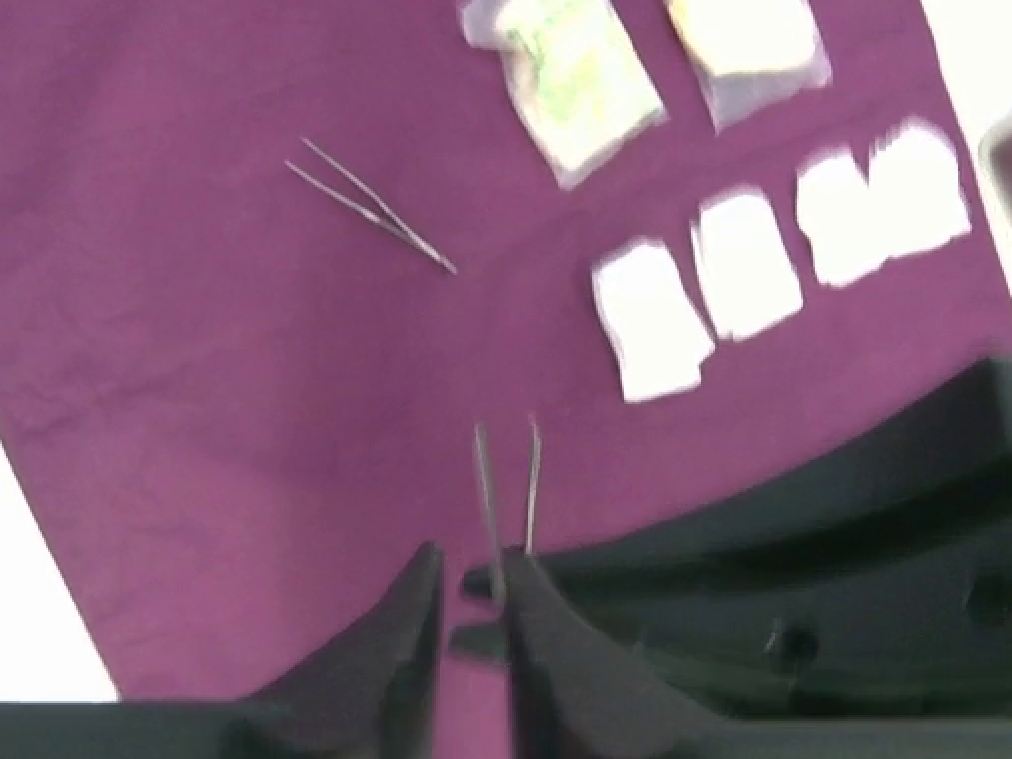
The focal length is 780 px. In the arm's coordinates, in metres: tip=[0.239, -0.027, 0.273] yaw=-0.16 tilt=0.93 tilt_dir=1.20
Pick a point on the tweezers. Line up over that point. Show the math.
Tweezers: at (381, 214)
Spot straight below the gripper: (336, 508)
Error right in the picture ≈ 0.021 m
Error up in the picture ≈ 0.154 m
Picture right, in the arm's axes = (cos(yaw), sin(yaw)) = (cos(-0.16), sin(-0.16)) = (0.987, -0.159)
Picture up, in the arm's axes = (-sin(yaw), cos(yaw)) = (0.159, 0.987)
Move = error right × picture right + error up × picture up = 0.021 × (0.987, -0.159) + 0.154 × (0.159, 0.987) = (0.045, 0.149) m
Goal = tip + move = (0.239, -0.027) + (0.045, 0.149) = (0.284, 0.122) m
Distance to move = √(0.045² + 0.149²) = 0.156 m
Already lined up (within 0.02 m)? 0.156 ≥ 0.02, so no
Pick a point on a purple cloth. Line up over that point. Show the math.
Purple cloth: at (236, 387)
Spot straight below the gripper: (336, 508)
Error right in the picture ≈ -0.050 m
Error up in the picture ≈ 0.060 m
Picture right, in the arm's axes = (cos(yaw), sin(yaw)) = (cos(-0.16), sin(-0.16)) = (0.987, -0.159)
Picture up, in the arm's axes = (-sin(yaw), cos(yaw)) = (0.159, 0.987)
Move = error right × picture right + error up × picture up = -0.050 × (0.987, -0.159) + 0.060 × (0.159, 0.987) = (-0.040, 0.067) m
Goal = tip + move = (0.239, -0.027) + (-0.040, 0.067) = (0.199, 0.040) m
Distance to move = √((-0.040)² + 0.067²) = 0.078 m
Already lined up (within 0.02 m)? 0.078 ≥ 0.02, so no
